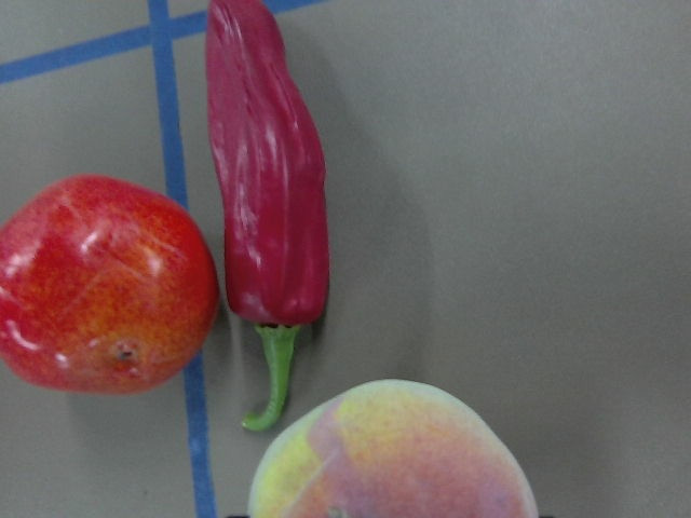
The point at (432, 182) and the point at (497, 356): distance in meters?
0.074
Distance of the point at (424, 167) from camera < 0.1 meters?
no
camera to the point at (432, 182) distance pls
Use meters.
0.204
Give me the direct distance from the point at (640, 462) to the point at (127, 453). Use meters.
0.212
Depth reading at the point at (640, 462) in meters?
0.184
Which is farther out, the point at (127, 453) or the point at (255, 56)?
point at (127, 453)
